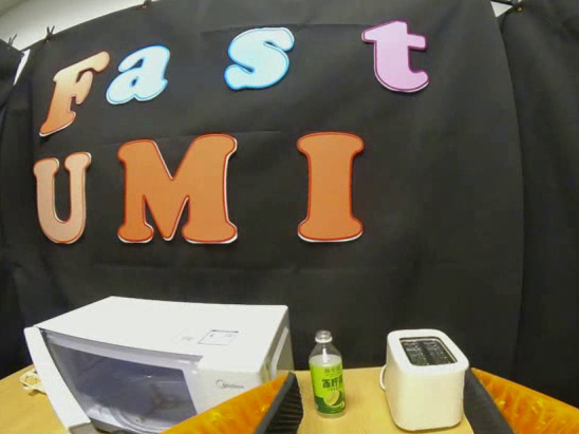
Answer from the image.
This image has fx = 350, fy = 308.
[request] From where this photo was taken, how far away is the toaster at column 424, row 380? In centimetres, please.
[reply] Its depth is about 43.8 cm.
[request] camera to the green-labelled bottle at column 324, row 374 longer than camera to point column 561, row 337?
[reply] no
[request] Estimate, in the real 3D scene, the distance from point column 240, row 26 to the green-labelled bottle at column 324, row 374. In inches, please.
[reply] It's about 41.1 in.
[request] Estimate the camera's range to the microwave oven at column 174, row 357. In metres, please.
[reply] About 0.394 m from the camera.
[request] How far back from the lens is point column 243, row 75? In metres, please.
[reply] Roughly 0.856 m.
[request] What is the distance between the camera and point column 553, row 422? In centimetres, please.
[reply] Point column 553, row 422 sits about 6.8 cm away.
